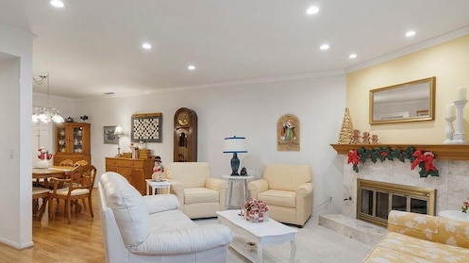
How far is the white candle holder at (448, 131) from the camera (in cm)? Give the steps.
Edge pixels: (450, 116), (448, 143)
True size: about 30.1 cm
Apparent size = sqrt((450 - 448)^2 + (143 - 116)^2) = 27 px
Focal length: about 280 px
Distance from the camera = focal length * true size / apparent size = 280 * 30.1 / 27 = 312.1 cm
